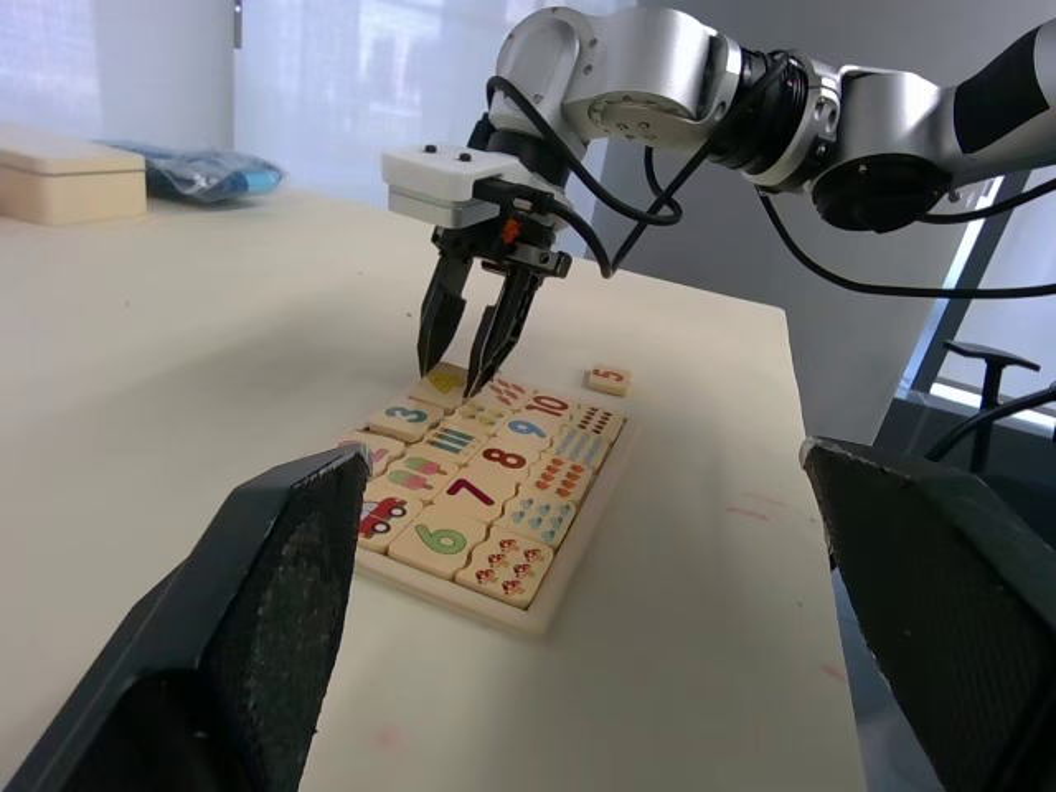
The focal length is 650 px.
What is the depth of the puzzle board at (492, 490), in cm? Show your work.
Physical size ≈ 12.1 cm
Edges: (351, 434), (593, 530)
Size in pixels = √((593 − 351)² + (530 − 434)²) = 260 px
Depth = focal length × physical size / size in pixels = 650 × 12.1 / 260 = 30.2 cm
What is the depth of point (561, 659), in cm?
20.9
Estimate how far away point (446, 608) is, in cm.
22.0
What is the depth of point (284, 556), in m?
0.068
